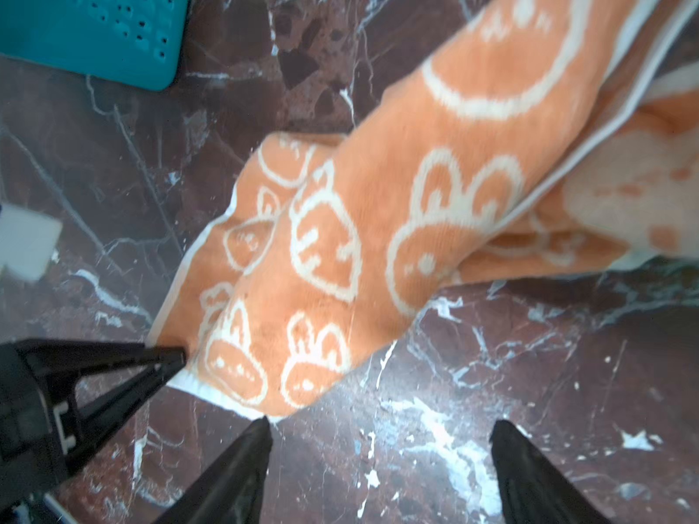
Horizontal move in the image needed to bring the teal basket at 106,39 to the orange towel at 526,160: right.
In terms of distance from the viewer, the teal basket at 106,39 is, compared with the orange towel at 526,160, farther.
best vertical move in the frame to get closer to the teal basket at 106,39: up
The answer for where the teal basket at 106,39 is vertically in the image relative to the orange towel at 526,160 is up.
